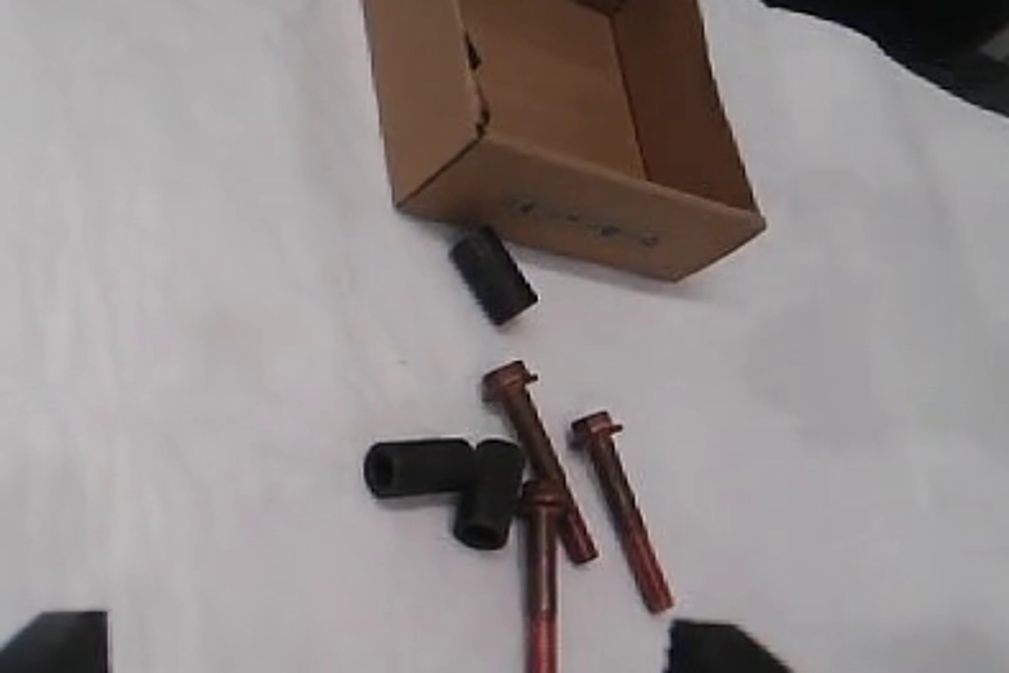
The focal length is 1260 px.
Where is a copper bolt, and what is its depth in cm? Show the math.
Position in the image: (508, 382)
Endpoints: (500, 370), (596, 553)
Apparent size = √((596 − 500)² + (553 − 370)²) = 207 px
Real size ≈ 7.1 cm
Distance from the camera = focal length × real size / apparent size = 1260 × 7.1 / 207 = 43.2 cm
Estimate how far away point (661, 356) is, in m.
0.513
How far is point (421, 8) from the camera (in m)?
0.456
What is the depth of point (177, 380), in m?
0.372
